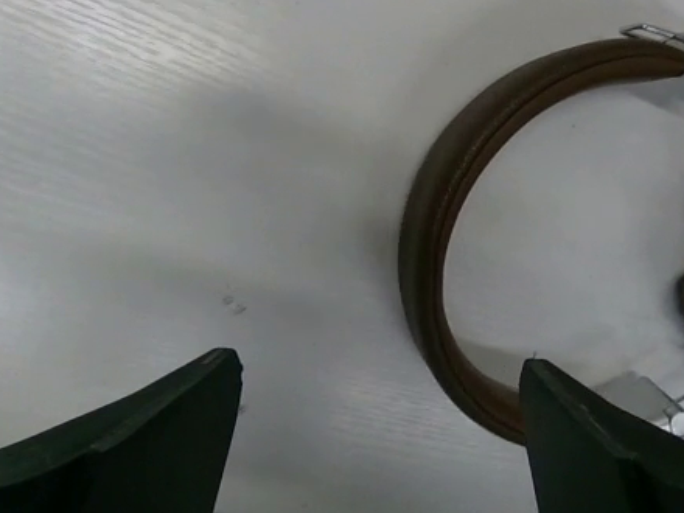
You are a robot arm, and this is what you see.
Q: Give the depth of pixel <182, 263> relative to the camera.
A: 21 centimeters
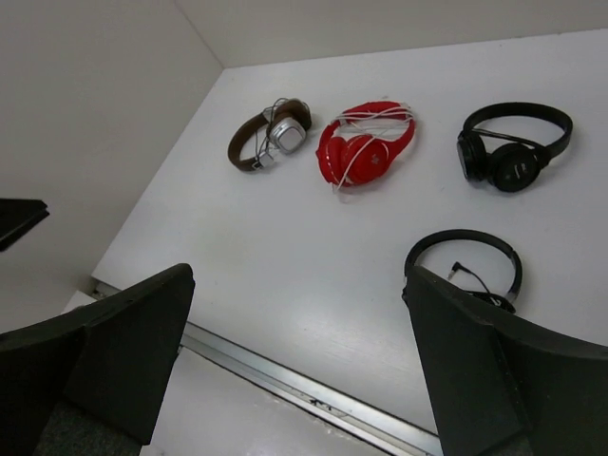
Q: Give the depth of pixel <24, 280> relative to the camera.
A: 78 centimeters
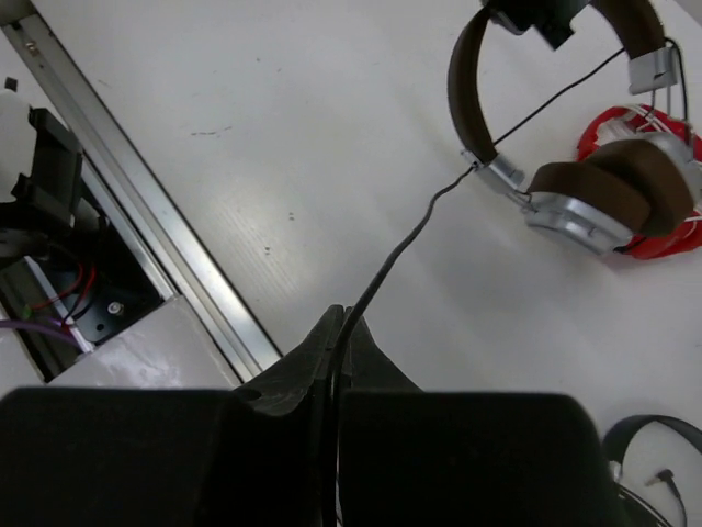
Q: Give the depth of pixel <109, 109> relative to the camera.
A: 43 centimeters
